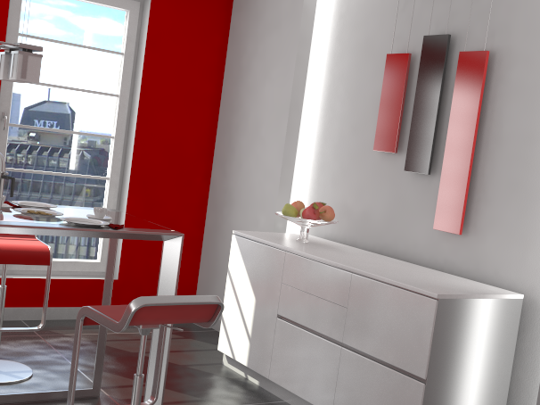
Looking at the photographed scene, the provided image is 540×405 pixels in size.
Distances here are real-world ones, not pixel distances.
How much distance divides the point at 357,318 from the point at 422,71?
1.55m

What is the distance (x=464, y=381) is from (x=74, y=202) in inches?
128

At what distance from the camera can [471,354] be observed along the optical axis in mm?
3755

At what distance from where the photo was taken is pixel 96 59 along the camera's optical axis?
18.9 feet

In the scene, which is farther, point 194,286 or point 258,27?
point 194,286

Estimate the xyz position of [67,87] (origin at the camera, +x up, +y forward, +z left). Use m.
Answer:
(0.82, 5.66, 1.45)

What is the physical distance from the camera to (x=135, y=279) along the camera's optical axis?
19.8 feet

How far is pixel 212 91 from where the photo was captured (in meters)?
6.18

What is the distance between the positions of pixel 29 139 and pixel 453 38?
297 cm

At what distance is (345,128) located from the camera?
17.3ft

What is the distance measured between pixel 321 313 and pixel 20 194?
2519 millimetres

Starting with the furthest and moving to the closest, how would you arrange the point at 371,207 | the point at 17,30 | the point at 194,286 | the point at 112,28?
the point at 194,286
the point at 112,28
the point at 17,30
the point at 371,207

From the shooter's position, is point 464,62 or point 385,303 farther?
point 464,62

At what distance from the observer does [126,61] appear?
587cm

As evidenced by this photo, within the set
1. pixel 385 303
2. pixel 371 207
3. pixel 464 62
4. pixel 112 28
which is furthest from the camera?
pixel 112 28

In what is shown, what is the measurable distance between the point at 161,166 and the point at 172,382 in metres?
1.94

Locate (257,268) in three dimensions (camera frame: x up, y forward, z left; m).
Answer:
(-0.40, 4.79, 0.07)

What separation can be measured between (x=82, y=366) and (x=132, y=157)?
1.76m

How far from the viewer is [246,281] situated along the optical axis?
488cm

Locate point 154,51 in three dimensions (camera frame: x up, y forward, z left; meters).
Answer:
(1.12, 5.86, 0.85)

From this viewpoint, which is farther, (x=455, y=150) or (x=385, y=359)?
(x=455, y=150)

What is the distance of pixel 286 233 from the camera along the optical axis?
5.29 metres

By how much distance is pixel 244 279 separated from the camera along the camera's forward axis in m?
4.90
